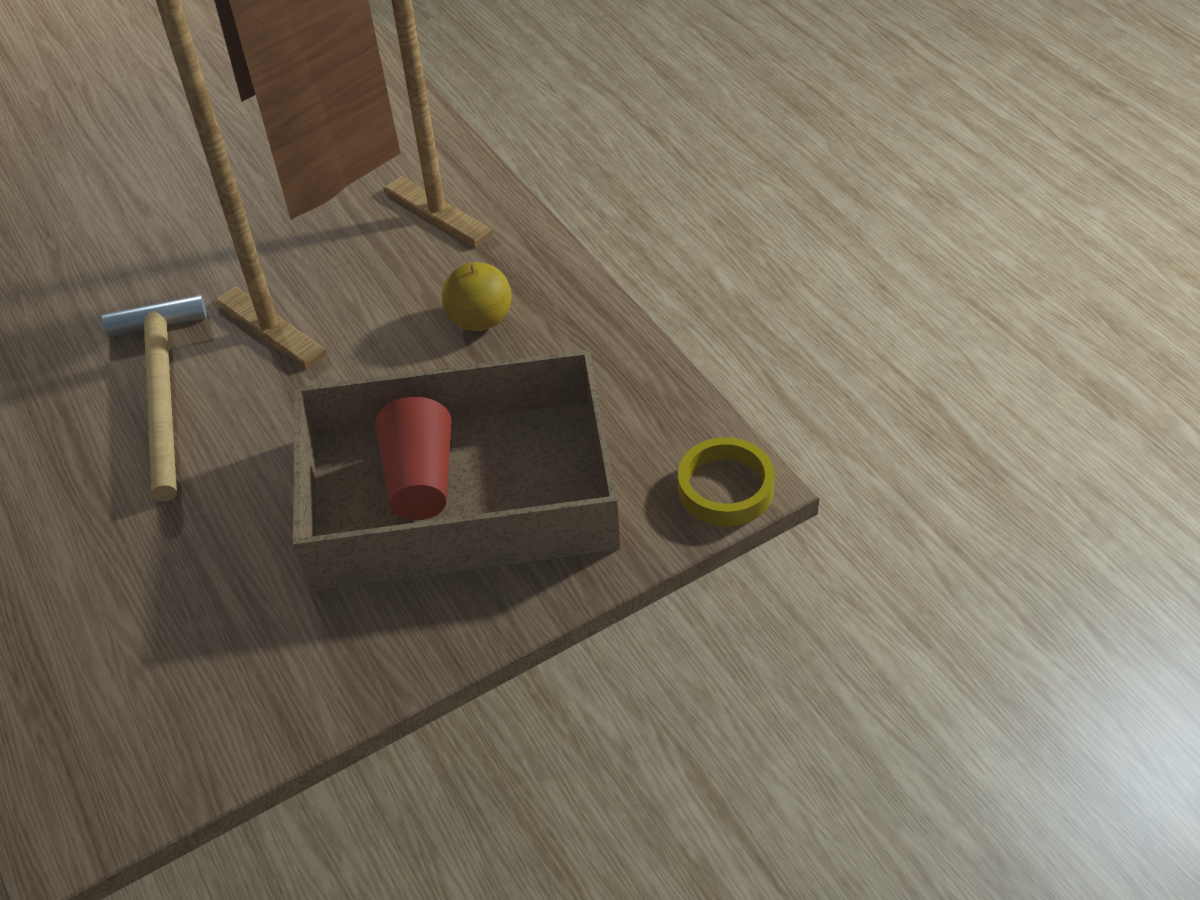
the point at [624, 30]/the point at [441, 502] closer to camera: point at [441, 502]
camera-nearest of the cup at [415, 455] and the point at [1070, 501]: cup at [415, 455]
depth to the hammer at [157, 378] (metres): 1.50
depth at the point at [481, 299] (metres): 1.51
